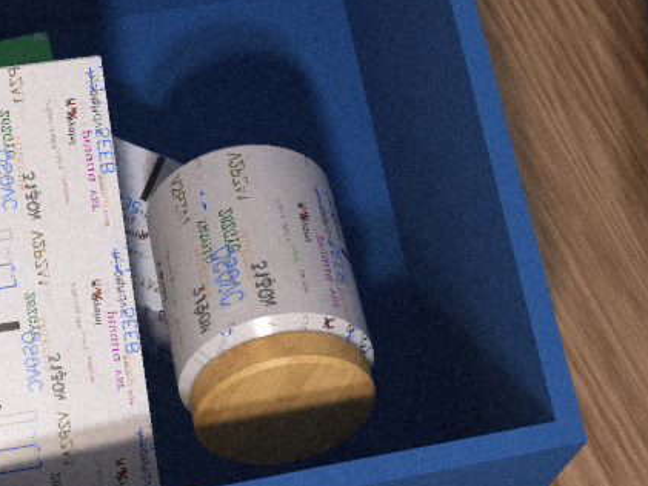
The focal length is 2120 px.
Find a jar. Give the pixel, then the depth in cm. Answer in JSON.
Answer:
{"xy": [260, 305], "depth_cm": 81.2}

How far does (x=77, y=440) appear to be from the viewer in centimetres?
81.1

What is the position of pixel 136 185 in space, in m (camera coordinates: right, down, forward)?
(-0.082, -0.025, 0.931)

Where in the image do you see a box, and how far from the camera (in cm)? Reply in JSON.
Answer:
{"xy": [5, 296], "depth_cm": 80.4}

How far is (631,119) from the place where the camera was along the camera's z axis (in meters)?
1.045

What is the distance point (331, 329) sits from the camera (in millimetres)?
817

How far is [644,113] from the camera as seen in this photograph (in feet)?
3.434

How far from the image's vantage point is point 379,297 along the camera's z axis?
3.288 ft

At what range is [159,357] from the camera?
3.229ft

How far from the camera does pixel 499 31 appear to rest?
1054mm

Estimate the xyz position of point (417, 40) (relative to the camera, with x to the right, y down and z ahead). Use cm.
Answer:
(3.9, -8.5, 88.8)

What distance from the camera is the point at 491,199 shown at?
80.4 cm
